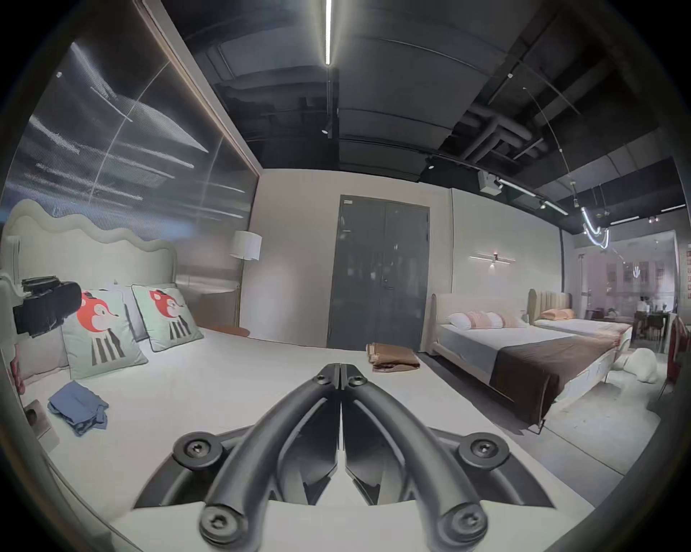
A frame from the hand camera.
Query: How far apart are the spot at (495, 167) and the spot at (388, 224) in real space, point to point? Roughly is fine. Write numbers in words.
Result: Nine feet
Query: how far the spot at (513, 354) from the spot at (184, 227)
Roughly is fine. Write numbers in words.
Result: Ten feet
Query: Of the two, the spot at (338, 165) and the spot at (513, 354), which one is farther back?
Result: The spot at (338, 165)
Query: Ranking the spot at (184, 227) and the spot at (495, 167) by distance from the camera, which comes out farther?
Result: The spot at (495, 167)
